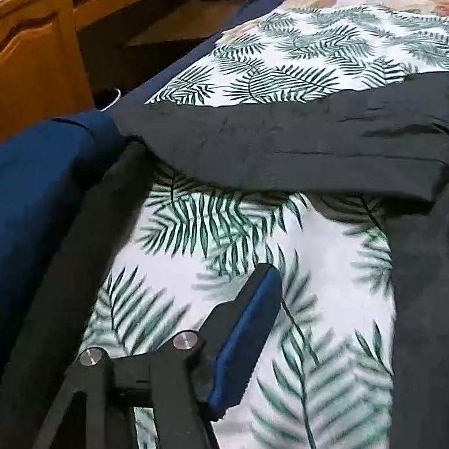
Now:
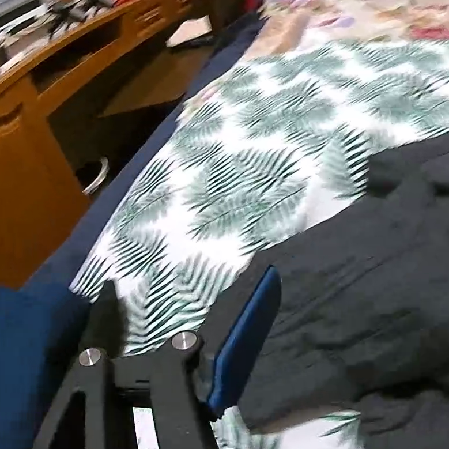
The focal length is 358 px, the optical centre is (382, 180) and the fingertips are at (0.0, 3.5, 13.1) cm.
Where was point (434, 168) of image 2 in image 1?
out of view
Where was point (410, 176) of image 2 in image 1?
[441, 92]
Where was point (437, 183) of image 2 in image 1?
out of view
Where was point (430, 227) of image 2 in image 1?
out of view
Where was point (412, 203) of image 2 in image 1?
[440, 110]
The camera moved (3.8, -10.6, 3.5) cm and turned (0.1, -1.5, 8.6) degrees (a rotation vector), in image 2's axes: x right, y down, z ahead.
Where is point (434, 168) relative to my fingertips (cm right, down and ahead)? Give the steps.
Same point in image 1: out of view, so can't triangulate
Depth by eye ≈ 36.8 cm
Right of the camera = (x - centre x) × depth / focal length = (434 - 382) × 36.8 / 358 = 5.3 cm
Down from the camera = (y - centre y) × depth / focal length = (168 - 180) × 36.8 / 358 = -1.2 cm
From the fingertips = (right, down, depth) - fingertips = (5.3, -1.2, 36.8) - (0.0, 3.5, 13.1) = (5.3, -4.7, 23.7) cm
Would the fingertips close on that exact spot? no
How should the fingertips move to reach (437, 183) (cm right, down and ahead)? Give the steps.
Same point in image 1: out of view, so can't triangulate
Depth by eye ≈ 35.9 cm
Right of the camera = (x - centre x) × depth / focal length = (437 - 382) × 35.9 / 358 = 5.5 cm
Down from the camera = (y - centre y) × depth / focal length = (183 - 180) × 35.9 / 358 = 0.3 cm
From the fingertips = (right, down, depth) - fingertips = (5.5, 0.3, 35.9) - (0.0, 3.5, 13.1) = (5.5, -3.2, 22.8) cm
Would the fingertips close on that exact spot? no
